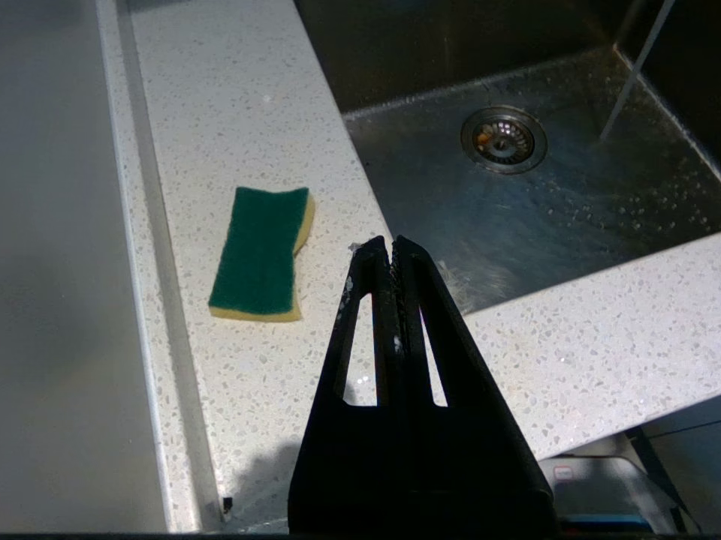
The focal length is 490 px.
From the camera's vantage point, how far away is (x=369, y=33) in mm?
605

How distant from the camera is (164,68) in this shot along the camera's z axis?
0.48 meters

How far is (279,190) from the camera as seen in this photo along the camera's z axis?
1.321 ft

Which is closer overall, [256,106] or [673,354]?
[673,354]

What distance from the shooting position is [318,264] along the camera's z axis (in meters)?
0.36

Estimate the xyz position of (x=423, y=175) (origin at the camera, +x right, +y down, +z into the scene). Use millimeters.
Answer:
(82, -127, 655)

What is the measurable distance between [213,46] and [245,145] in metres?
0.14

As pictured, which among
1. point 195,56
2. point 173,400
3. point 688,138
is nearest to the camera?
point 173,400

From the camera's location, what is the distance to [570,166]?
0.65 m

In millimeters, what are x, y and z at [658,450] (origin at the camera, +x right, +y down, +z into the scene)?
(542, 330, 885)

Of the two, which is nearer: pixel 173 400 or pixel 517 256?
pixel 173 400

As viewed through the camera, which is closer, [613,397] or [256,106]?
[613,397]

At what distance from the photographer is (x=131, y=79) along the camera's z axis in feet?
1.41

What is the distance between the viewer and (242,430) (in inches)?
11.74

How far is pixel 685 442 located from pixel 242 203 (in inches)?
33.26

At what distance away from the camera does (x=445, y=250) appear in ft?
1.98

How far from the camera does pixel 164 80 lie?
468 millimetres

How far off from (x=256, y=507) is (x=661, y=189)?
2.031 ft

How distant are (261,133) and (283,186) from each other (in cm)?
6.6

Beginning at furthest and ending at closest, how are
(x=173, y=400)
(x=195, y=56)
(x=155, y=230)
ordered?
1. (x=195, y=56)
2. (x=155, y=230)
3. (x=173, y=400)

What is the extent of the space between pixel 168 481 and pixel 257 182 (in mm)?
245

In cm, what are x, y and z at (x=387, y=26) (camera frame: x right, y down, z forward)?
(3.3, -30.2, 60.4)

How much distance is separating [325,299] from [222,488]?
13.8cm
